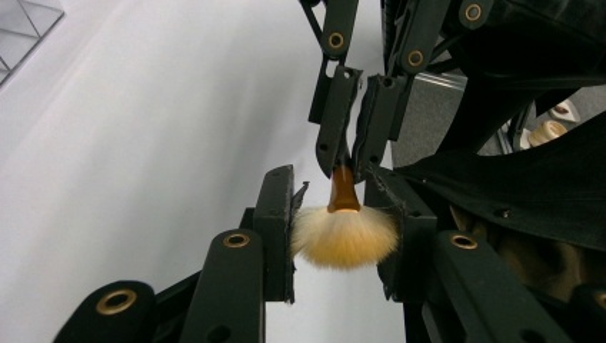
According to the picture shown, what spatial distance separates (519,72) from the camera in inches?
12.56

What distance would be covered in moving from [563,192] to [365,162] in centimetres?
29.1

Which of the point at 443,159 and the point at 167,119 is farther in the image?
the point at 443,159

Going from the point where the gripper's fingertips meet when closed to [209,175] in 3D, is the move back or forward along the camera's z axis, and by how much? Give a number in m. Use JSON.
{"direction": "forward", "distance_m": 0.112}

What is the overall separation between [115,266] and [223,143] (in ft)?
0.358

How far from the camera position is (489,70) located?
317 millimetres

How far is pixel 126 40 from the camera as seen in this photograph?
276 millimetres

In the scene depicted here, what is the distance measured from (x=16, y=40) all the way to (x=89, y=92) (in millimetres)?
73

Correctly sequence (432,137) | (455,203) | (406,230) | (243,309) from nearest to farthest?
(243,309)
(406,230)
(455,203)
(432,137)

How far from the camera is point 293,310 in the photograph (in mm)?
188

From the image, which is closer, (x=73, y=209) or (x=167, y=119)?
(x=73, y=209)

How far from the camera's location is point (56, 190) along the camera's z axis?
0.197m

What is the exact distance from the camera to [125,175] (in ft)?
0.694

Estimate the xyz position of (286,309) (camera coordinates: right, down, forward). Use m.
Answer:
(-0.009, 0.084, 0.188)

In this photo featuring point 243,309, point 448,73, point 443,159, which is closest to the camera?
point 243,309

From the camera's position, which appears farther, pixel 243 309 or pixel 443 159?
pixel 443 159

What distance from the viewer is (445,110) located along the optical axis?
136.5 cm

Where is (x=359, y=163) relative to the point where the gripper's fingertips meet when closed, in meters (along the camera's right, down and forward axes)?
(0.010, -0.009, -0.001)

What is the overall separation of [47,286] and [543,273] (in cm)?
38.2

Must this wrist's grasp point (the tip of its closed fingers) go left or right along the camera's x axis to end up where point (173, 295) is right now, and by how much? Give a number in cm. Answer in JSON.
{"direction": "left", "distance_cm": 3.8}

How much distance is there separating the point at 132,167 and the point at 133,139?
0.98 inches

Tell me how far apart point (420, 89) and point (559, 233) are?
125.1 cm

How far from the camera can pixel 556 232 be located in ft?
0.905

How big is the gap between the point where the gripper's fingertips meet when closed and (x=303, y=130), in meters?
0.156

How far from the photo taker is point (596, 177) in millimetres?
273

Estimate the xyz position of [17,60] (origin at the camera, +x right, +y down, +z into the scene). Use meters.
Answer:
(-0.221, -0.086, 0.240)

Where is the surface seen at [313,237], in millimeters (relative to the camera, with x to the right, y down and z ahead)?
(3, 16, 76)
